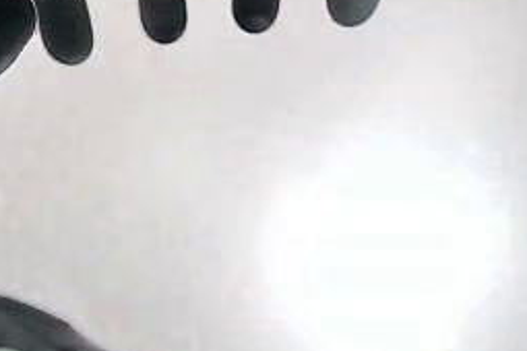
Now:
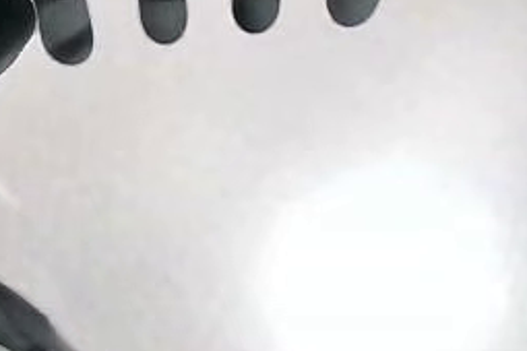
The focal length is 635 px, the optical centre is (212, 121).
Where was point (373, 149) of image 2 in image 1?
[359, 102]
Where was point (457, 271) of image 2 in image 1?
[462, 206]
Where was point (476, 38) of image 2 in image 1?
out of view
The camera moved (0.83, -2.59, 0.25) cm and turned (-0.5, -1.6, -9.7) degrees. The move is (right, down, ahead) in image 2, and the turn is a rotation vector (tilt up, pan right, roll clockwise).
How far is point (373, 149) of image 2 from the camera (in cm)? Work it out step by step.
In image 1: (359, 102)
Lens distortion: small
With the camera's turn undone = (359, 102) rotated by (0.5, 1.6, 9.7) degrees = (379, 123)
Parallax in y = 123 - 149 = -26 px
Pixels from centre = 123 - 121 = 2 px
Depth = (focal length * move down - pixels from centre * move ahead) / parallax = (635 * (-2.59) - 2 * 0.25) / (-26) = (-1644.65 - 0.5) / (-26) = -1645.15 / (-26) = 63.3 cm
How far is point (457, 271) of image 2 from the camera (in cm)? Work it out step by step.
In image 1: (462, 206)
Lens distortion: small
With the camera's turn undone = (462, 206) rotated by (0.5, 1.6, 9.7) degrees = (465, 244)
Parallax in y = 244 - 271 = -27 px
Pixels from centre = 244 - 121 = 123 px
Depth = (focal length * move down - pixels from centre * move ahead) / parallax = (635 * (-2.59) - 123 * 0.25) / (-27) = (-1644.65 - 30.75) / (-27) = -1675.4 / (-27) = 62.1 cm
